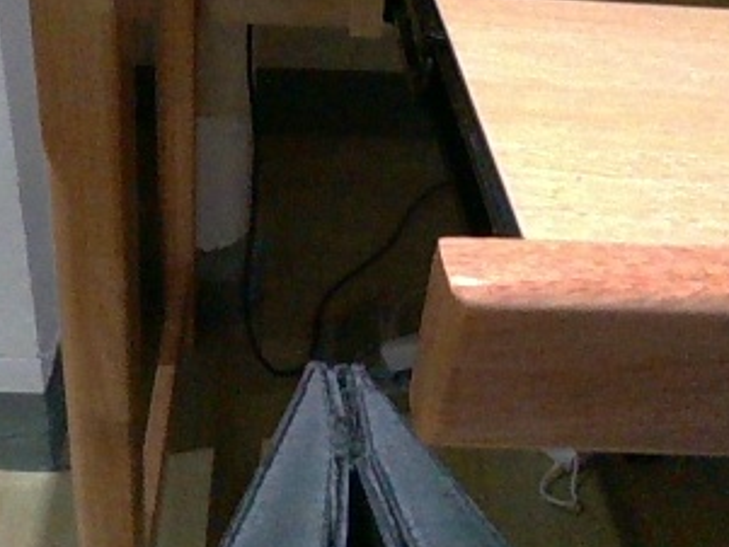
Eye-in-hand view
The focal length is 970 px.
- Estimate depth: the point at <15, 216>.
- Around 76.9 centimeters.
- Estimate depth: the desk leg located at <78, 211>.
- Around 44.0 centimeters.
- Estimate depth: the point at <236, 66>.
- Around 96.7 centimeters.
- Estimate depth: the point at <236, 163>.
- Around 105.3 centimeters.
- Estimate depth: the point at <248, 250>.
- Around 114.5 centimeters.
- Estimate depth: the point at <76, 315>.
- Around 48.0 centimeters.
